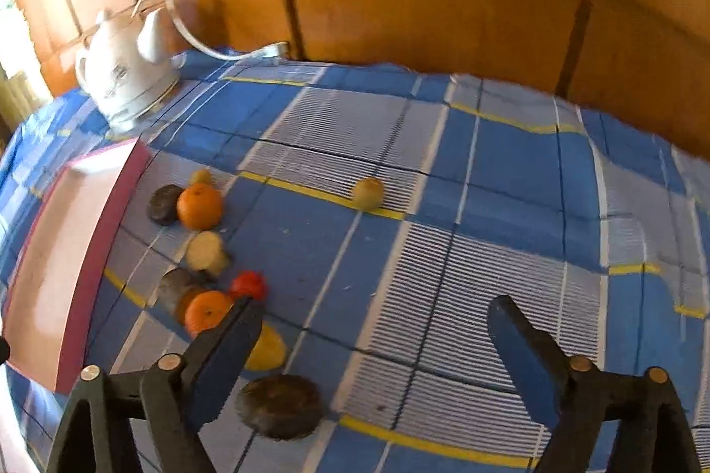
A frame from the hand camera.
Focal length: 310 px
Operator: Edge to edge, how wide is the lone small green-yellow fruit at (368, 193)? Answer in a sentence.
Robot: The real width of the lone small green-yellow fruit at (368, 193) is roughly 0.026 m.
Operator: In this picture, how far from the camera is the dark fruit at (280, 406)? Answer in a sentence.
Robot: Measured from the camera, the dark fruit at (280, 406) is 0.138 m away.
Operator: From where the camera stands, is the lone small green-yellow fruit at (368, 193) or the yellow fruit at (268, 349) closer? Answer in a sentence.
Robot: Between the lone small green-yellow fruit at (368, 193) and the yellow fruit at (268, 349), the one closer to the camera is the yellow fruit.
